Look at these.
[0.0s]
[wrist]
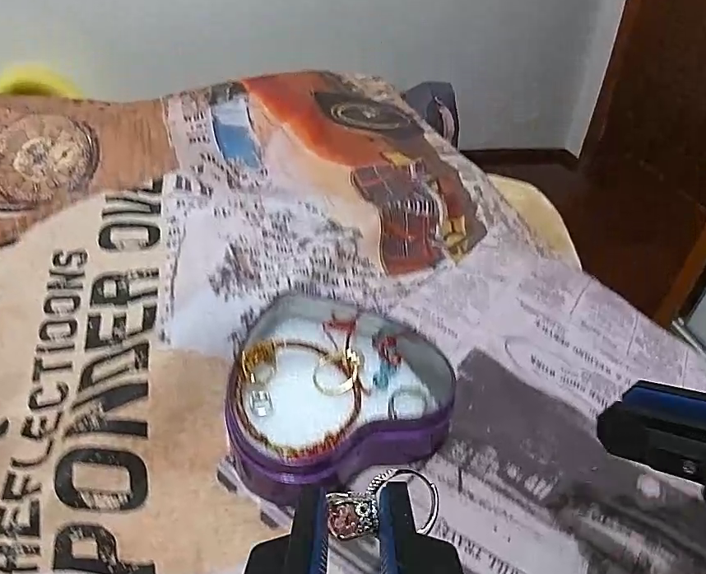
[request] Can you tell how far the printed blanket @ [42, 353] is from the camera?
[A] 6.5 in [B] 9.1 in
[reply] B
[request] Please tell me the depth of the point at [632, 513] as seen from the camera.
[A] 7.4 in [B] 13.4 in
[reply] A
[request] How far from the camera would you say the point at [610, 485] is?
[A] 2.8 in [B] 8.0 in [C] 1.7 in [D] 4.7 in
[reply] B
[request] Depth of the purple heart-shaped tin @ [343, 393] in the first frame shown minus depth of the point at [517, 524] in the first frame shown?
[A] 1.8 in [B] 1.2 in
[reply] B
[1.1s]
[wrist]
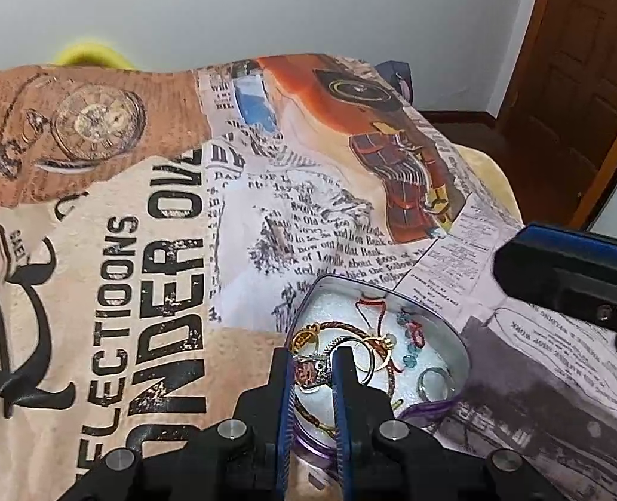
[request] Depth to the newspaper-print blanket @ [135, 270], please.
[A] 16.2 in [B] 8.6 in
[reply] B
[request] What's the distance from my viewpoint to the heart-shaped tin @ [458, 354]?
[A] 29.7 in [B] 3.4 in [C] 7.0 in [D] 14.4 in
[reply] C
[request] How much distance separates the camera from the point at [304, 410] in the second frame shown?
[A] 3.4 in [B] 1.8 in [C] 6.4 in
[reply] C
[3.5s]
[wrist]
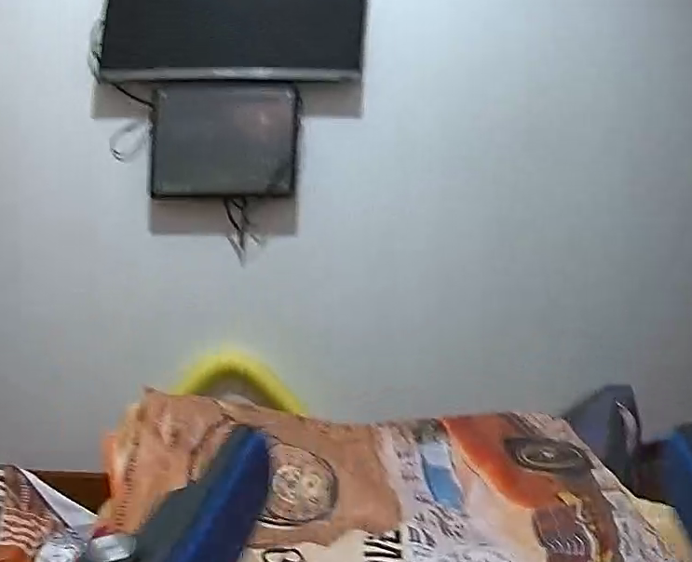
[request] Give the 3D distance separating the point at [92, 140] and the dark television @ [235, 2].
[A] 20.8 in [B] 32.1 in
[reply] A
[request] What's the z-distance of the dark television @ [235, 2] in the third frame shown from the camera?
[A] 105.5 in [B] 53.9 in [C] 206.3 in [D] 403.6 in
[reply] B
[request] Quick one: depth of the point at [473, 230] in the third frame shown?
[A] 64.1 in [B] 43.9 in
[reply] A
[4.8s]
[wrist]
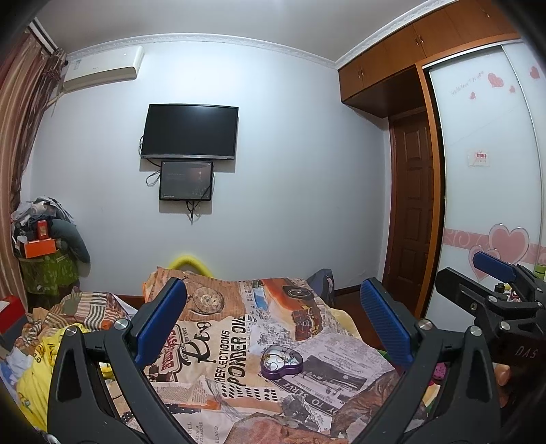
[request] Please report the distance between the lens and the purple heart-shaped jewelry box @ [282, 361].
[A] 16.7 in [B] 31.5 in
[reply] A
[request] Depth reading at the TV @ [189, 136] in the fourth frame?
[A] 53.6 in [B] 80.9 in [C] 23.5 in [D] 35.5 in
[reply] A
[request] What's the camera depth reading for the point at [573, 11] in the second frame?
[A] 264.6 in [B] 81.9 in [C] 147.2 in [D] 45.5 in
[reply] D
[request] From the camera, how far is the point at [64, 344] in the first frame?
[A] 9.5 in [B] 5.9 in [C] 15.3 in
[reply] A
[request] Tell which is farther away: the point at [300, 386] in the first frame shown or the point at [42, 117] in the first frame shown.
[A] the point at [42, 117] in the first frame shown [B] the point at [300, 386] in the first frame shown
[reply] A
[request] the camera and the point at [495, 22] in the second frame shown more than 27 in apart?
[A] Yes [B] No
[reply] A
